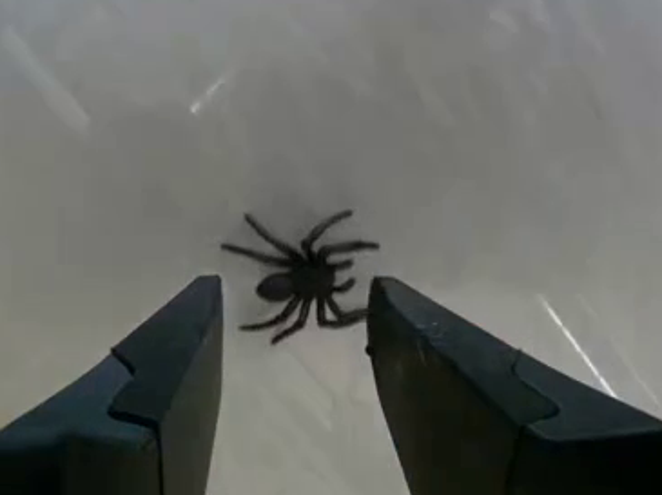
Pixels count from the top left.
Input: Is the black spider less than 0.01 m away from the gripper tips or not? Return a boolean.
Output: false
